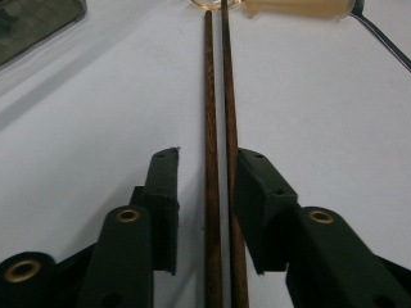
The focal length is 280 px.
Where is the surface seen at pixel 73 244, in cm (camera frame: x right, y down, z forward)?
(-5.5, 3.7, 11.1)

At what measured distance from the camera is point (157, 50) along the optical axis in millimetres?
174

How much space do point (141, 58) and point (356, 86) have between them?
0.461ft

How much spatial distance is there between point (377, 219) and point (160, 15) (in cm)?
17.9

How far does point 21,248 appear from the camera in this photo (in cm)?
10.6

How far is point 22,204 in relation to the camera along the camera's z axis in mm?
114

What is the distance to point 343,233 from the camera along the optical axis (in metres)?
0.065

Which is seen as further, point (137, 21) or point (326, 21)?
point (326, 21)

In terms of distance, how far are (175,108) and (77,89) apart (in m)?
0.055

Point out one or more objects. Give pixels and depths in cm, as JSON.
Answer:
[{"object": "chopsticks", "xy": [211, 148], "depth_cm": 14.5}]

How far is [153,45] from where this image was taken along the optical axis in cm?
17.6

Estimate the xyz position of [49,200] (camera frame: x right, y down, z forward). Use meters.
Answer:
(-0.069, 0.021, 0.117)

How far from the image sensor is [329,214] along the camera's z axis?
7.2cm

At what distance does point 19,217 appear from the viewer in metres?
0.111

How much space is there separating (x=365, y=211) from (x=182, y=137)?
0.099 m

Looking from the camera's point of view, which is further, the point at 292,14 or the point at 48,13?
the point at 292,14

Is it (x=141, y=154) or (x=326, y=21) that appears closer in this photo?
(x=141, y=154)

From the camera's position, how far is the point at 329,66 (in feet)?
0.645
